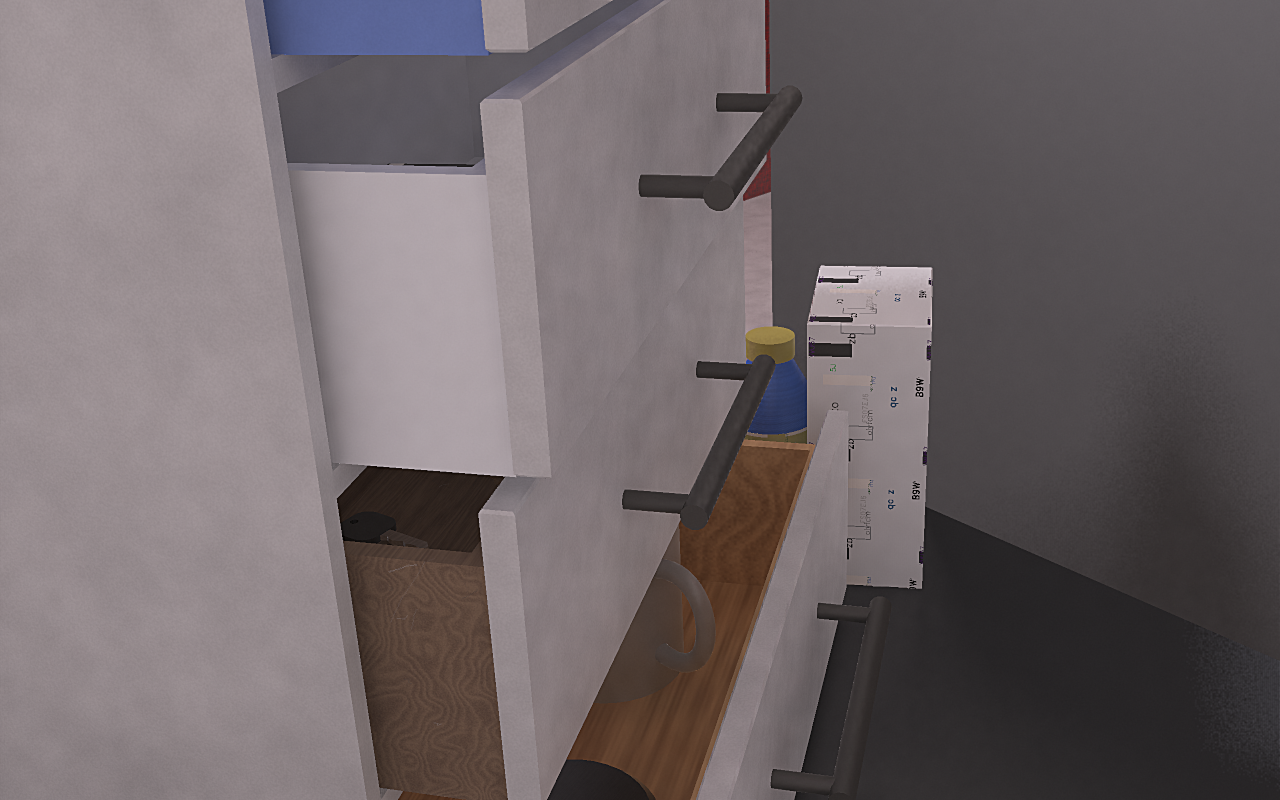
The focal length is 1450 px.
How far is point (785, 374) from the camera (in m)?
0.883
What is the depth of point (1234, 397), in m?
1.048
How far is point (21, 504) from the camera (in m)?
0.474
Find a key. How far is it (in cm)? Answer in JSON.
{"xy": [376, 530], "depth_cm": 66.4}
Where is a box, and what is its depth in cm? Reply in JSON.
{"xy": [883, 406], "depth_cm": 82.0}
